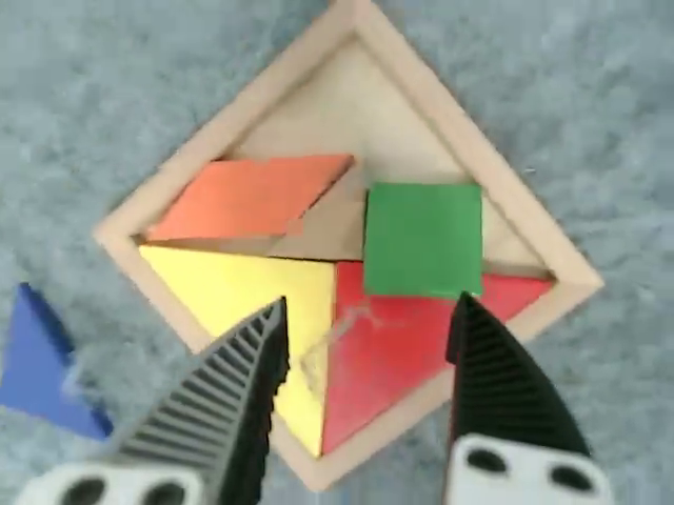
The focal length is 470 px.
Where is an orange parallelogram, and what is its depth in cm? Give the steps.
Location: (248, 198)
Endpoints: (247, 159), (252, 238)
Size in the image = sqrt((252 - 247)**2 + (238 - 159)**2) = 79 px
Real size ~ 2.7 cm
Distance = focal length * real size / size in the image = 470 * 2.7 / 79 = 16.1 cm
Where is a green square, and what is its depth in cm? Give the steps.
Location: (423, 240)
Endpoints: (363, 240), (481, 241)
Size in the image = sqrt((481 - 363)**2 + (241 - 240)**2) = 118 px
Real size ~ 3.7 cm
Distance = focal length * real size / size in the image = 470 * 3.7 / 118 = 14.7 cm
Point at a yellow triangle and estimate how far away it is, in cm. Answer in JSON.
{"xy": [221, 282], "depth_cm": 16.3}
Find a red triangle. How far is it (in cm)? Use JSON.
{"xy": [395, 342], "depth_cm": 15.8}
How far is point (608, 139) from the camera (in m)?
0.15
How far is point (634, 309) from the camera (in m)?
0.16
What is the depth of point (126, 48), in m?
0.17
